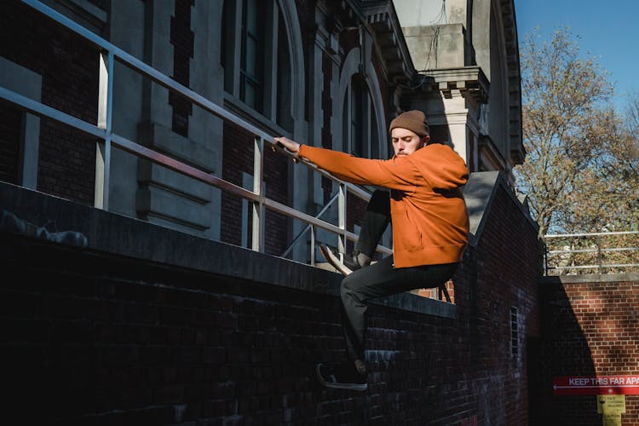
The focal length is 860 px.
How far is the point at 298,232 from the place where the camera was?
15.0 metres

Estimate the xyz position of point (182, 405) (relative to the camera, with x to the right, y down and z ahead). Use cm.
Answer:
(-71, 101, 448)

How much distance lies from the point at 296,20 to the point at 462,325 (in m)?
7.18

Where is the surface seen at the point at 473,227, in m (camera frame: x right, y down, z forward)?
(2.19, 0.21, 12.23)

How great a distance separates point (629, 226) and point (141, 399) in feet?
113

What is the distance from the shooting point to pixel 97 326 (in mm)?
3900

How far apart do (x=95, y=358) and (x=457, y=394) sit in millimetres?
7463

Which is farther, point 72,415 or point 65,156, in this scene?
point 65,156

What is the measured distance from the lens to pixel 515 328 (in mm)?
16250

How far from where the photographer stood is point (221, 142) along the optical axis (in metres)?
12.1

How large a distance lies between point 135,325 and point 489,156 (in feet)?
85.1

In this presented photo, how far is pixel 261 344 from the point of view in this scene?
5.46 metres

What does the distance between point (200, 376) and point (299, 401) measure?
4.60ft

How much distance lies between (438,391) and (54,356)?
6.75 metres

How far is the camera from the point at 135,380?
412 centimetres

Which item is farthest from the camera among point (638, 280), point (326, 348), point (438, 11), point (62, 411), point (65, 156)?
point (438, 11)

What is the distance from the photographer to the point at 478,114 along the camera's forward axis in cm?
2650

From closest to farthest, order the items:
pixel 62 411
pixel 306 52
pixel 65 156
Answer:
pixel 62 411 → pixel 65 156 → pixel 306 52

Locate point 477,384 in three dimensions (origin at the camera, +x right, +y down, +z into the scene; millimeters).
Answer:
(2201, 2390, 11961)

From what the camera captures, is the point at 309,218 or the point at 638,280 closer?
the point at 309,218

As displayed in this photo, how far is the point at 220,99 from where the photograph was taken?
1215 centimetres

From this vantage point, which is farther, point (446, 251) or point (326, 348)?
point (326, 348)

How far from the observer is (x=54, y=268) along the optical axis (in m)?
3.67
